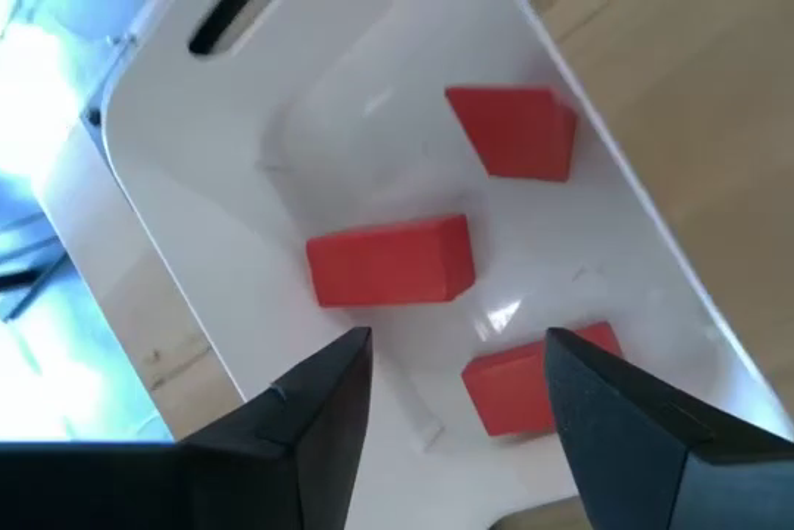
required jaw opening for the red block located at column 391, row 264: 3.1 centimetres
the red block located at column 391, row 264 overall length: 6.6 centimetres
point-to-point distance the white tray located at column 283, row 140–the red block located at column 391, row 264: 9.2 centimetres
measured depth of the red block located at column 391, row 264: 18.3 centimetres
